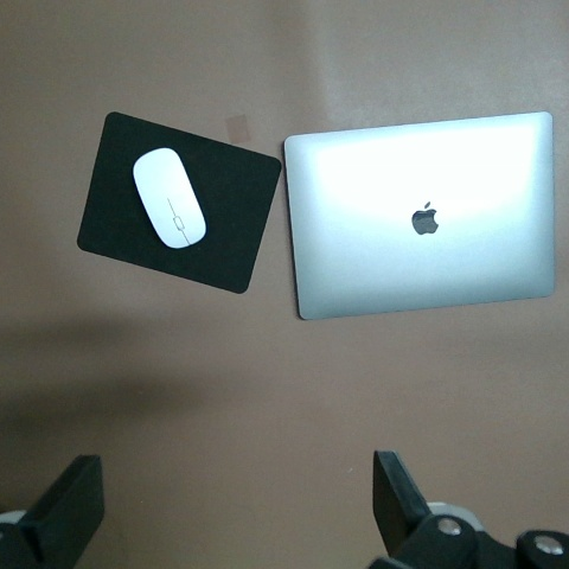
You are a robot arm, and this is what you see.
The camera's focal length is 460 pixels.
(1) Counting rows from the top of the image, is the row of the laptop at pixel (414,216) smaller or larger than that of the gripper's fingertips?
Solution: smaller
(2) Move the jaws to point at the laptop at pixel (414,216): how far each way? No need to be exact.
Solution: 18 cm to the right; 11 cm up
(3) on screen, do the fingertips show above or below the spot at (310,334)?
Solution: below
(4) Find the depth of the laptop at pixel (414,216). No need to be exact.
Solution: 53 cm
